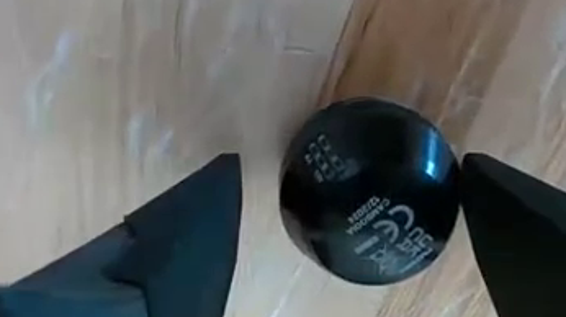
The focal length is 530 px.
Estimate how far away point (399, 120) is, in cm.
9.8
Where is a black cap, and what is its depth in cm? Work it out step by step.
Location: (368, 191)
Edge pixels: (369, 98), (369, 285)
Apparent size = 285 - 98 = 187 px
True size ≈ 3.6 cm
Distance = focal length · true size / apparent size = 530 · 3.6 / 187 = 10.2 cm
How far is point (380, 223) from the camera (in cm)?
9.5
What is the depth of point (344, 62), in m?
0.10
